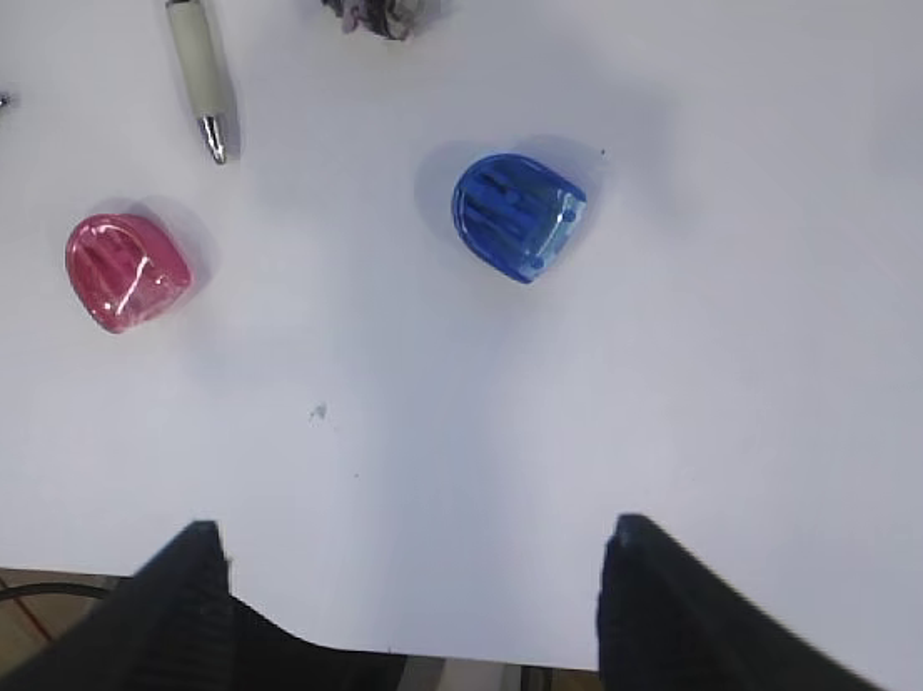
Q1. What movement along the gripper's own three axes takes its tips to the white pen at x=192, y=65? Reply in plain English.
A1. Head 7.0 centimeters to the left, 5.1 centimeters up and 20.3 centimeters forward.

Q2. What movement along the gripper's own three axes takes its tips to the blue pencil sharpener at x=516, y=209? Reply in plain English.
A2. Head 3.8 centimeters to the right, 1.0 centimeters up and 16.4 centimeters forward.

